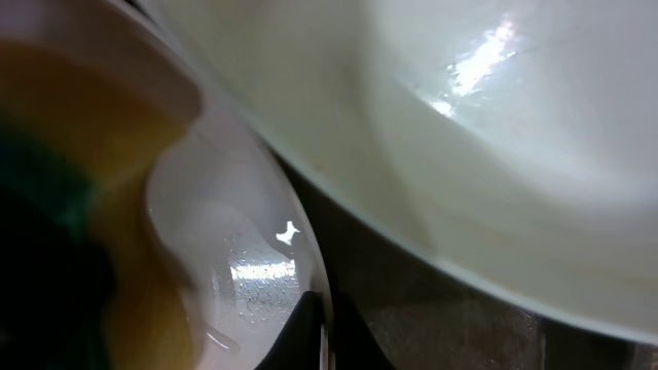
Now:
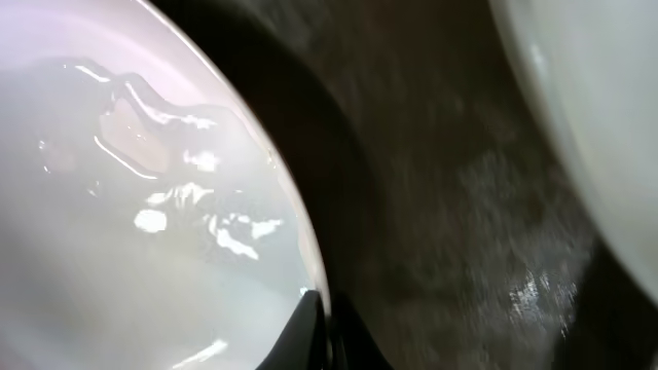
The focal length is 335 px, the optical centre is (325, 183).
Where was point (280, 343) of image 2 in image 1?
on the gripper
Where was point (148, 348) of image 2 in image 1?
out of view
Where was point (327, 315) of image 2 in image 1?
on the gripper
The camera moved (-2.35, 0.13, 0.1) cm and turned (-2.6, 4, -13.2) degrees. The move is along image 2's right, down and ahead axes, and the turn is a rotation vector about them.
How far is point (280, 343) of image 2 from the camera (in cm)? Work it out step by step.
Same point in image 1: it moves with the camera, so can't triangulate
Depth ≈ 6.4 cm
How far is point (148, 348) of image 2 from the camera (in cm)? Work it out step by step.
Same point in image 1: out of view, so can't triangulate
Depth ≈ 12.0 cm
